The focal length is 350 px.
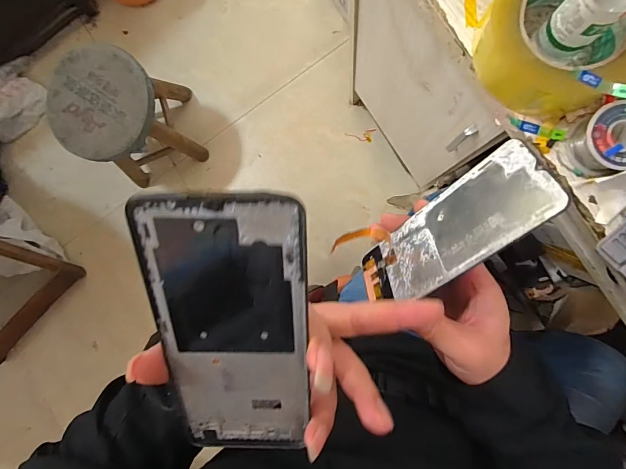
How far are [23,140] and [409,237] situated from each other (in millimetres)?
1406

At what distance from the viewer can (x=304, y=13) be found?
1.09 m

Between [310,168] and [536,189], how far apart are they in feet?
2.81

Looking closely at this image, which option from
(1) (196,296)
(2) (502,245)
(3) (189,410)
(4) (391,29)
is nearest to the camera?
(1) (196,296)

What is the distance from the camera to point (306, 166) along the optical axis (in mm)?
1049

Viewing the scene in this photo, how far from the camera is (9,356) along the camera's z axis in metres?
1.14

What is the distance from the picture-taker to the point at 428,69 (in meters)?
0.53

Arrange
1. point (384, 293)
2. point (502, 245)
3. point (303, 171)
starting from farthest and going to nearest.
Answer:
point (303, 171) > point (384, 293) > point (502, 245)

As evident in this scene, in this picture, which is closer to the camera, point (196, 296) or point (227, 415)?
point (196, 296)

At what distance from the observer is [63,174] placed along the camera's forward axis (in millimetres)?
1264

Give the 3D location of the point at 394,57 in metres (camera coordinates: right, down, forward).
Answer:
(0.140, -0.304, 0.609)

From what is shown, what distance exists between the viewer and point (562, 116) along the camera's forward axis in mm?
310

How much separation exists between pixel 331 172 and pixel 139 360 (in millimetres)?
912

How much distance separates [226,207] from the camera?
0.14 metres

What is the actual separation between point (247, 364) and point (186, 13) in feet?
4.25

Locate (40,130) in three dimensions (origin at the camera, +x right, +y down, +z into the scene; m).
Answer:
(-0.922, -0.350, 1.199)

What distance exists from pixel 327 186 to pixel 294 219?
35.61 inches

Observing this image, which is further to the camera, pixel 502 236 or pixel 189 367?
pixel 502 236

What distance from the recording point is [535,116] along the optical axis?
1.015 ft

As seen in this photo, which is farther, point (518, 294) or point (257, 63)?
point (257, 63)

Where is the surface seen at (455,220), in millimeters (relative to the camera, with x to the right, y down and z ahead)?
(104, -10, 260)

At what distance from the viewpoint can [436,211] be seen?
27.7cm

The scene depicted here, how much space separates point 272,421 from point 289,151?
935 mm
